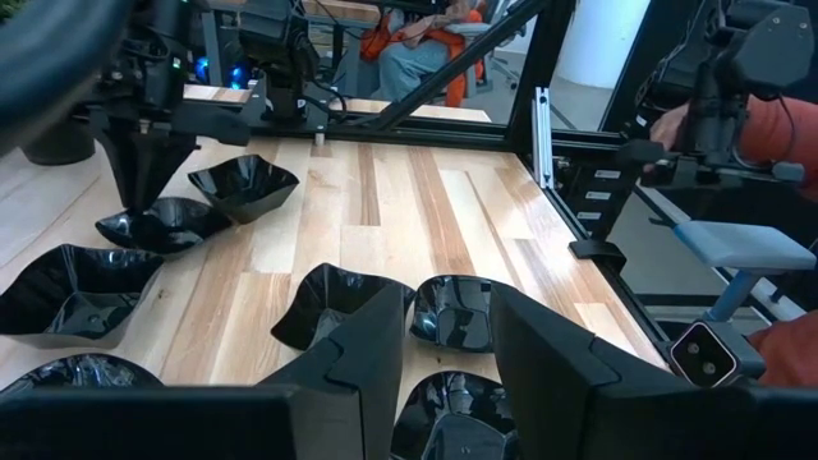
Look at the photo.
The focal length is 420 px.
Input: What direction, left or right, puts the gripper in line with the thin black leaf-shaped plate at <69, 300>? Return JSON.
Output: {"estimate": "left"}
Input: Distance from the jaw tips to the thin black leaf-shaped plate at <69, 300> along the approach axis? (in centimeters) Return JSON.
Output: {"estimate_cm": 17.5}
